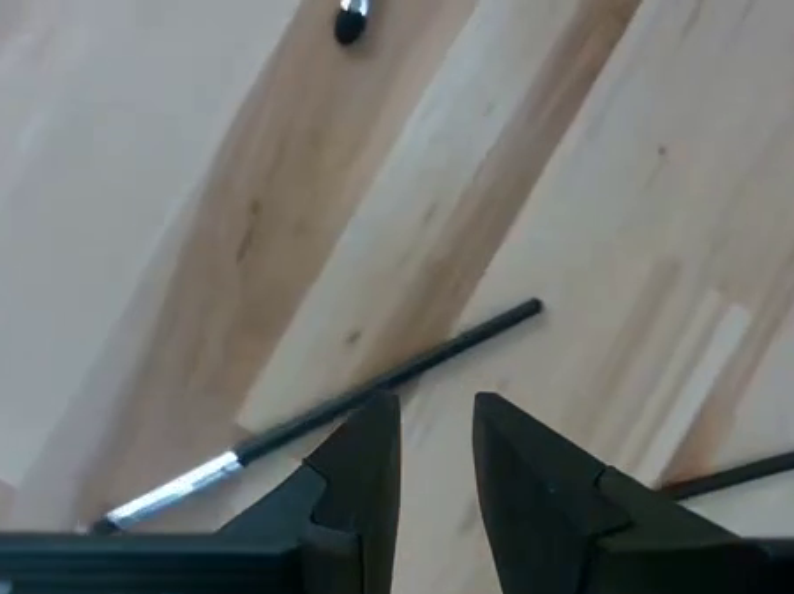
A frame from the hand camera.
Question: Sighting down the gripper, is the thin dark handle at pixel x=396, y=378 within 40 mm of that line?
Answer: Yes

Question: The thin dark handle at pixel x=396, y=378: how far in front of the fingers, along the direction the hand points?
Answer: Roughly 63 mm

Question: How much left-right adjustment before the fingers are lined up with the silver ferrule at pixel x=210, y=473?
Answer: 65 mm to the left

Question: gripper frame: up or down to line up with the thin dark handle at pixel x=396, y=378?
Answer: Down

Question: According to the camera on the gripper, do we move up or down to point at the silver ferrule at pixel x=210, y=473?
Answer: Down

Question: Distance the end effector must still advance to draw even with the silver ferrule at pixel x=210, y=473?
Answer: Roughly 49 mm

